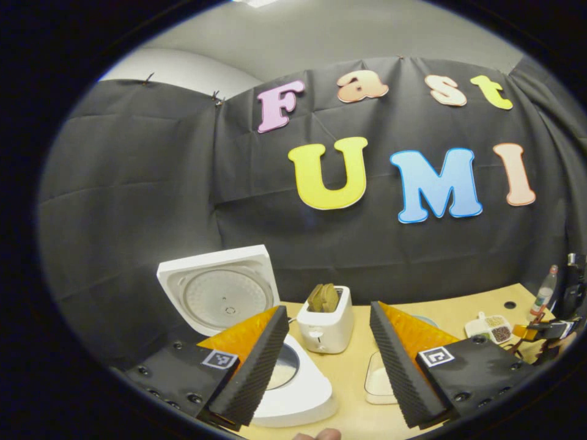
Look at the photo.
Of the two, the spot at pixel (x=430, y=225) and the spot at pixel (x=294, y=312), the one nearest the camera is the spot at pixel (x=430, y=225).
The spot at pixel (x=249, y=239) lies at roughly 100.3 cm from the camera.
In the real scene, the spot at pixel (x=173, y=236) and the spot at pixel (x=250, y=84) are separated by 221.5 cm, point to point.
